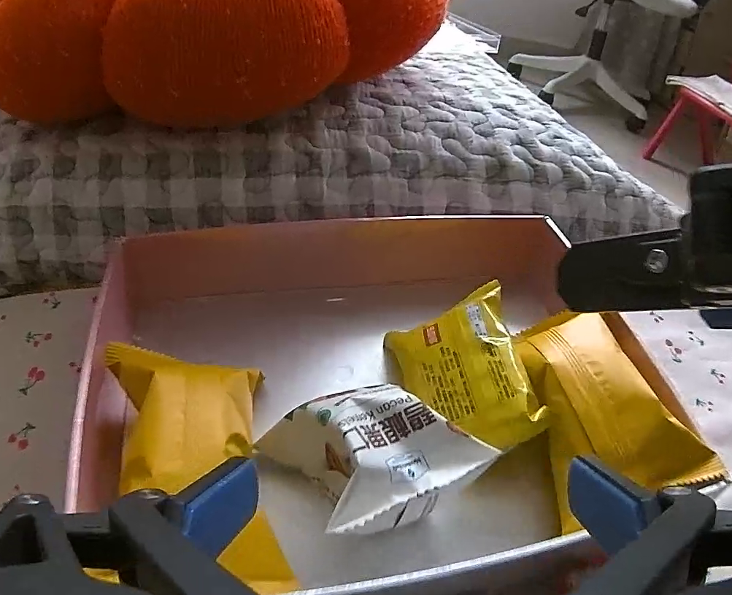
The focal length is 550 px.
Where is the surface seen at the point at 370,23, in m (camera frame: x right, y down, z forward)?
(0.000, -0.167, 0.301)

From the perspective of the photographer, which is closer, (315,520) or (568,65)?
(315,520)

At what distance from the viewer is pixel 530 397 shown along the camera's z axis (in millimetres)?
220

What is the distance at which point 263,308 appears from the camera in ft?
0.98

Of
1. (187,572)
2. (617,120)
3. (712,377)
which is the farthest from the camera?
(617,120)

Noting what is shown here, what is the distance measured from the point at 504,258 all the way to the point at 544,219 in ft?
0.12

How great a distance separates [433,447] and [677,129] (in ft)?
6.30

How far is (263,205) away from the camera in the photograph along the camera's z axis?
317 mm

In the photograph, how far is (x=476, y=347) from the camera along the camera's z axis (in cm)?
23.7

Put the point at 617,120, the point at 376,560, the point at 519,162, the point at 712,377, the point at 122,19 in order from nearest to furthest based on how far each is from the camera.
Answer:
the point at 376,560
the point at 122,19
the point at 712,377
the point at 519,162
the point at 617,120

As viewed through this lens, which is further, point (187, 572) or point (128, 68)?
point (128, 68)

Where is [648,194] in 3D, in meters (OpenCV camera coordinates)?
(0.221, -0.085, 0.383)

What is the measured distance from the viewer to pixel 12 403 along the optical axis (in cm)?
23.7

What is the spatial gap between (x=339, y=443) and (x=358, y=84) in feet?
0.94

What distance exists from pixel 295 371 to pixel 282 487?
0.07 meters

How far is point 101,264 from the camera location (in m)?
0.30

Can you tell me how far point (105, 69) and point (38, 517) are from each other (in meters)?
0.26

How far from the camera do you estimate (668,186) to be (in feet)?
4.22

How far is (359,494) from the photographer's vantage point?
0.565 ft

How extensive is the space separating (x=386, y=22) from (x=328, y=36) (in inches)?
2.02

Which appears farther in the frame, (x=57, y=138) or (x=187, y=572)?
(x=57, y=138)

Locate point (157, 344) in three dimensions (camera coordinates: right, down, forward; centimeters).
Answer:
(-11.1, 2.4, 27.2)

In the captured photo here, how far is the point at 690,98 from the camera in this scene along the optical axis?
3.983ft
